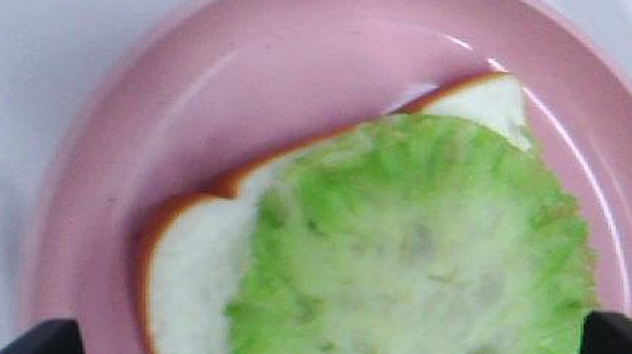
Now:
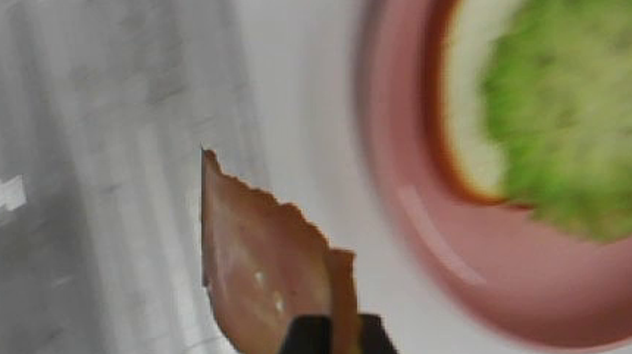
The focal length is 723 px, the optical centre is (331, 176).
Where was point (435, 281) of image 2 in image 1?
out of view
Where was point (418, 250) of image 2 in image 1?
out of view
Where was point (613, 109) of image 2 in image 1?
[439, 335]
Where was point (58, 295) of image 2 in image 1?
out of view
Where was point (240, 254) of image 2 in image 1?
out of view
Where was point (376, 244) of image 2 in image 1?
out of view
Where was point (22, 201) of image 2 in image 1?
out of view
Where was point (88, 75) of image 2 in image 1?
out of view
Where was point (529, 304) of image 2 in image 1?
out of view
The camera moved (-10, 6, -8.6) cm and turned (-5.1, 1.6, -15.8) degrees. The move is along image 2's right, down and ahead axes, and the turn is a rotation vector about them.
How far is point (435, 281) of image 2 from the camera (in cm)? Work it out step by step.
Same point in image 1: out of view, so can't triangulate
Estimated depth ~ 28.8 cm
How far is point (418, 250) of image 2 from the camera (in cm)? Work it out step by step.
Same point in image 1: out of view, so can't triangulate
Estimated depth ~ 28.5 cm
